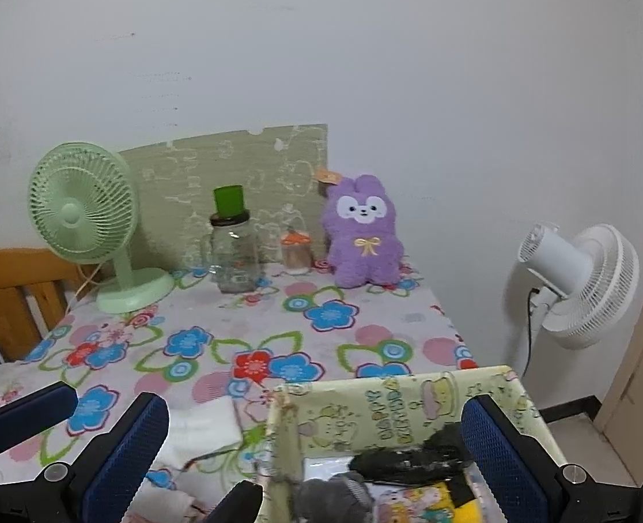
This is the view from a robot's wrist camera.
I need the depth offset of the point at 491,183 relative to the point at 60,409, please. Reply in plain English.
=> The point at 491,183 sits 593 mm further back.
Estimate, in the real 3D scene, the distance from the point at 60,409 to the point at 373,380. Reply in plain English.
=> I'd say 210 mm.
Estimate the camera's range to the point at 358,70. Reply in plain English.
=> Approximately 623 mm.
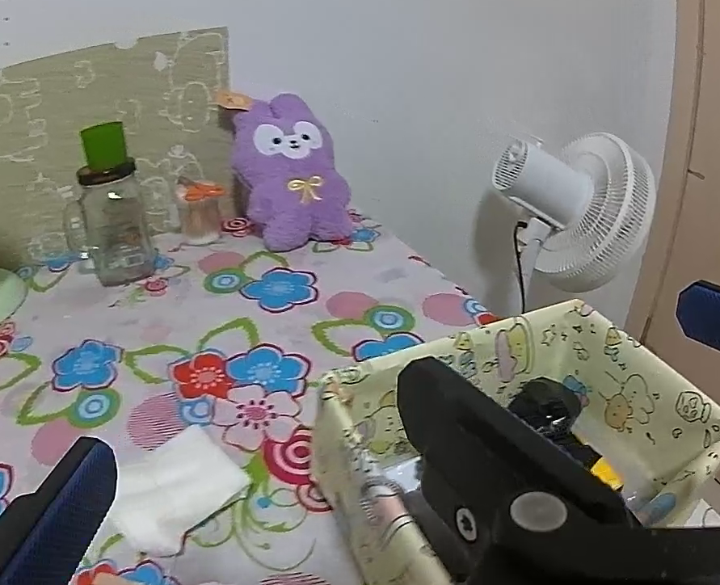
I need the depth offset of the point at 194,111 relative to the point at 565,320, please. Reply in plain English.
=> The point at 194,111 sits 306 mm further back.
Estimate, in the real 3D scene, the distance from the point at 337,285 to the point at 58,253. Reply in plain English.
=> I'd say 415 mm.
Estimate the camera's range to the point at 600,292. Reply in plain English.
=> Approximately 1227 mm.
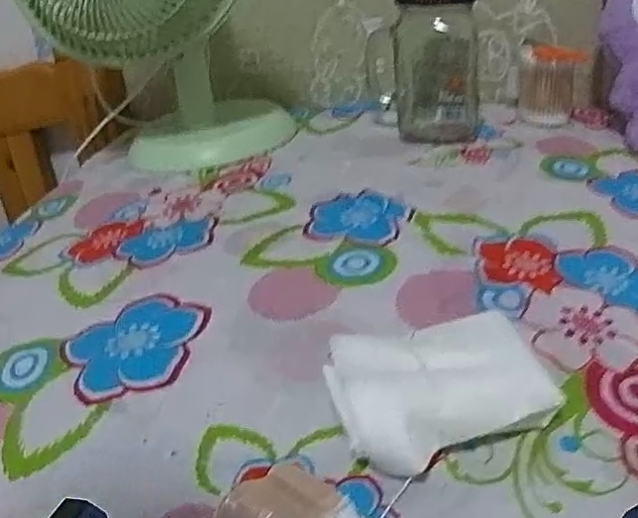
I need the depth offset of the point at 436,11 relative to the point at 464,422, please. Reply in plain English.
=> The point at 436,11 sits 265 mm further back.
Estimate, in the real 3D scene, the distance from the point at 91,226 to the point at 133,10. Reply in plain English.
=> I'd say 176 mm.
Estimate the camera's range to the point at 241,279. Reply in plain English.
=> Approximately 364 mm.
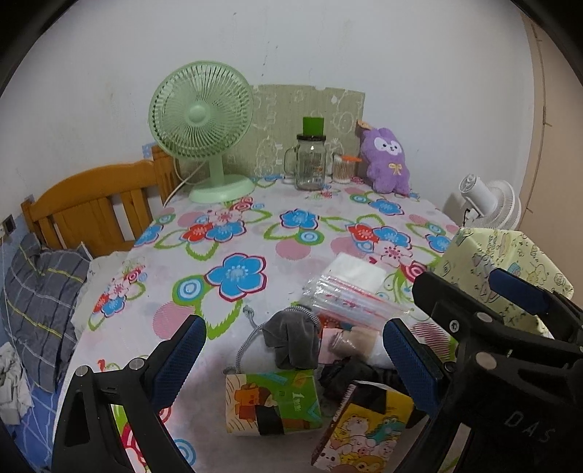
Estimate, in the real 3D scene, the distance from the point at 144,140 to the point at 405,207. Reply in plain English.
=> I'd say 764 mm.
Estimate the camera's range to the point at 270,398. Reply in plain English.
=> Approximately 142 mm.
